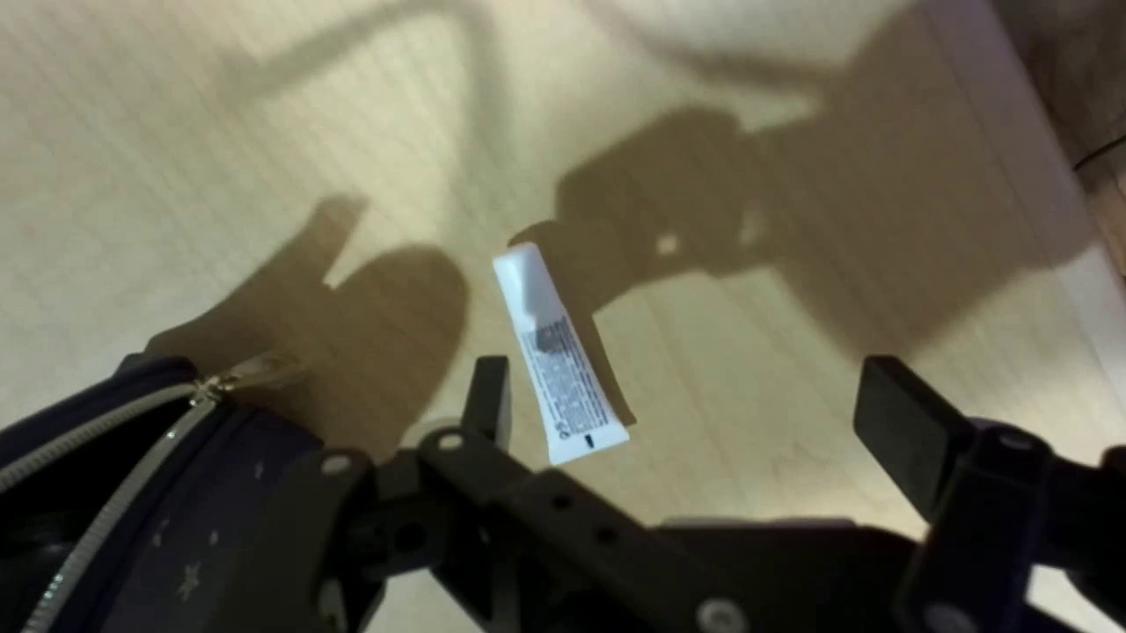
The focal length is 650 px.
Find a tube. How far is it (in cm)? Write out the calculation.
Position in the image: (559, 355)
Edge pixels: (516, 244), (591, 453)
Size in pixels = √((591 - 516)² + (453 - 244)²) = 222 px
Actual size ≈ 7.0 cm
Depth = focal length × actual size / size in pixels = 650 × 7.0 / 222 = 20.5 cm
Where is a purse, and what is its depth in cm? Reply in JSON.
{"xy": [176, 536], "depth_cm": 13.3}
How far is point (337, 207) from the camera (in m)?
0.189
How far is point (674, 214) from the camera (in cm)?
19.4
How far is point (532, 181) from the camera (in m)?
0.190
